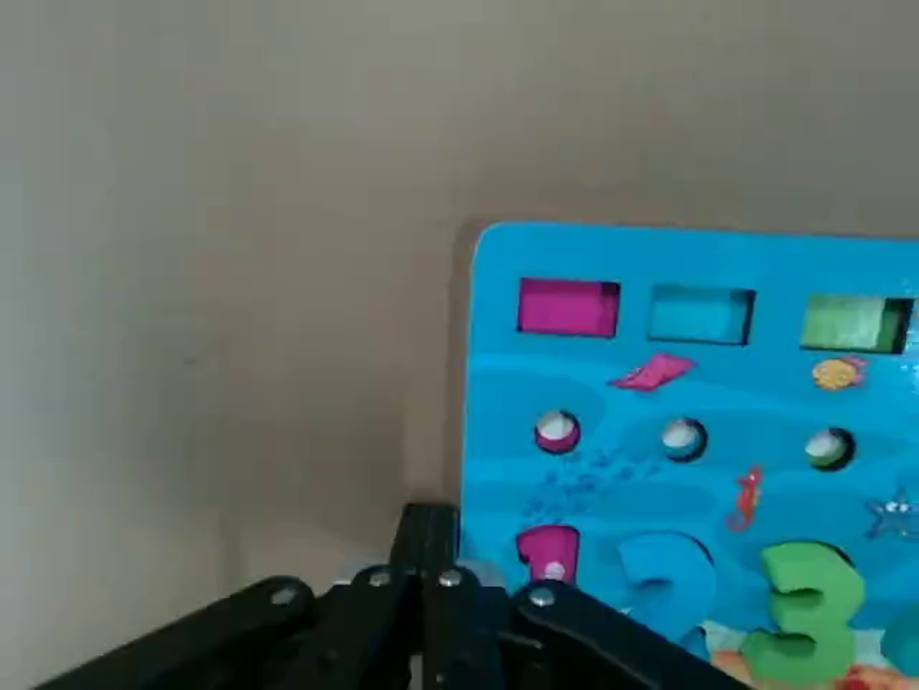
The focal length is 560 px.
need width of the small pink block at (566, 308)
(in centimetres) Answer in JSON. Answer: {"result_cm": 1.3}
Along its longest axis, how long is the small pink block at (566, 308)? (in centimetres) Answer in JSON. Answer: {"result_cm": 2.4}
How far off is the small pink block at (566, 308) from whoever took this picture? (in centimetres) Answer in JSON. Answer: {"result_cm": 13.7}
